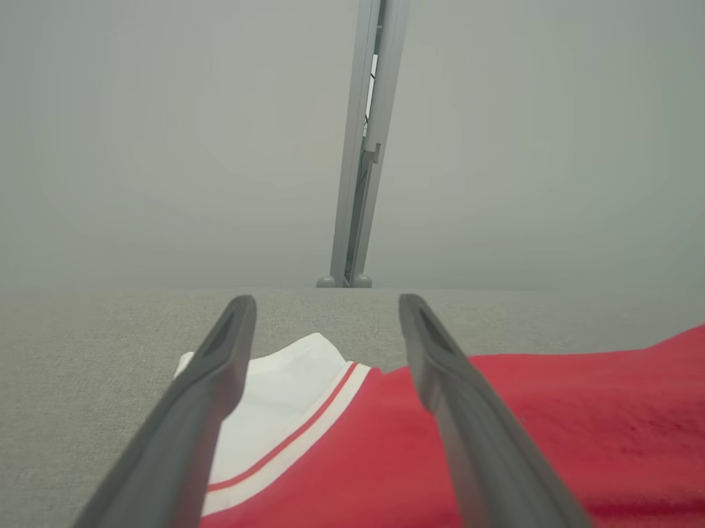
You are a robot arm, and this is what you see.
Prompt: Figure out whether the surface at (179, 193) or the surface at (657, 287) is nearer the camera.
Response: the surface at (179, 193)

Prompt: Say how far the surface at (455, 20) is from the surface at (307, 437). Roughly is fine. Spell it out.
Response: sixty-five centimetres

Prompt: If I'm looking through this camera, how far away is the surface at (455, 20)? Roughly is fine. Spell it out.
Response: fifty-nine centimetres

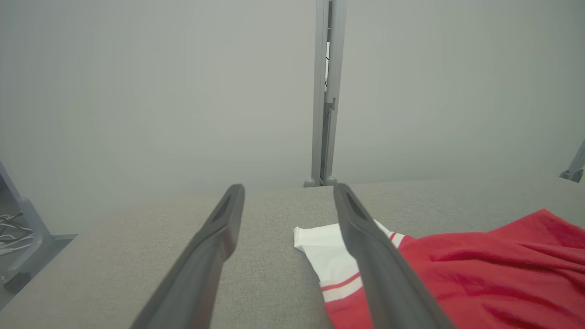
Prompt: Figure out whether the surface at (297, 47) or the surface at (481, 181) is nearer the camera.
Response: the surface at (481, 181)

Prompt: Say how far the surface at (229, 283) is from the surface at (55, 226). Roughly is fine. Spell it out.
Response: ninety-three centimetres

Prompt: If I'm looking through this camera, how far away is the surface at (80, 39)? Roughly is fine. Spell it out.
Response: fifty-two centimetres

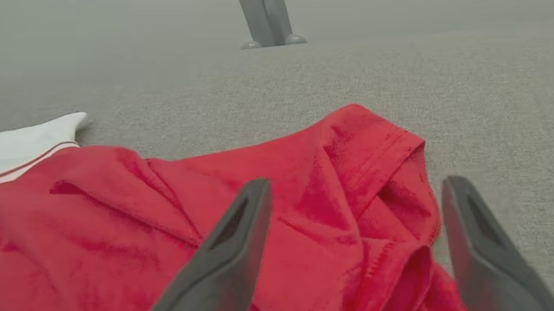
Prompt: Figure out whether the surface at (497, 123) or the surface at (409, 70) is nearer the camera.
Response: the surface at (497, 123)

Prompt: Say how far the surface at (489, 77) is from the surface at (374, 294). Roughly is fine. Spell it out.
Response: twenty-four centimetres

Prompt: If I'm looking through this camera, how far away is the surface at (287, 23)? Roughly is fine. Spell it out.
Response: seventy-four centimetres

